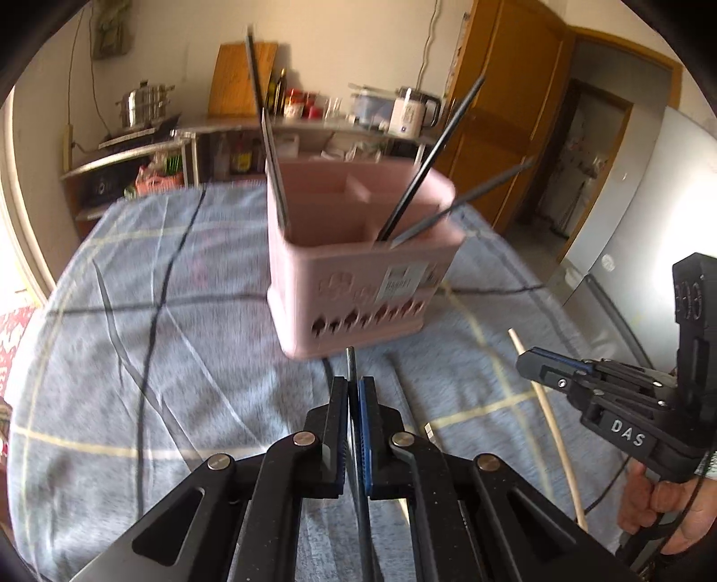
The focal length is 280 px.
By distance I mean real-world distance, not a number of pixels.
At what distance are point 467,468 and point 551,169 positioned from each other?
11.744 ft

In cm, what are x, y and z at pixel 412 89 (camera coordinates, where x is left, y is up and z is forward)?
(-24.6, 96.1, 87.5)

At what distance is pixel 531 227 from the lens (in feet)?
8.976

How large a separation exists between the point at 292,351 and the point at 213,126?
1.107 m

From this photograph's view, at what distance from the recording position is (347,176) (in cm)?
22.0

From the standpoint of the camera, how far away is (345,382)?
11.6 centimetres

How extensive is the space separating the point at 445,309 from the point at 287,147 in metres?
1.324

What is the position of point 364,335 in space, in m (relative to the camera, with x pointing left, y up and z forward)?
(-0.009, -0.020, 0.248)

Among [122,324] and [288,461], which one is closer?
[288,461]

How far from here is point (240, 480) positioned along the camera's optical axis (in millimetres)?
64

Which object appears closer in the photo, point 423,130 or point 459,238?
point 459,238

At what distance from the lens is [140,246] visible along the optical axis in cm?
28.8

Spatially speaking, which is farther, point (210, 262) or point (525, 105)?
point (525, 105)

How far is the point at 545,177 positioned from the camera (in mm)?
2329

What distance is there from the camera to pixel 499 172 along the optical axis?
134.8 cm

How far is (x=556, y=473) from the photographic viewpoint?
7.07 inches

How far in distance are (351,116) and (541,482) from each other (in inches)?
61.77

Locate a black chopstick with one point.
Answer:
(352,365)
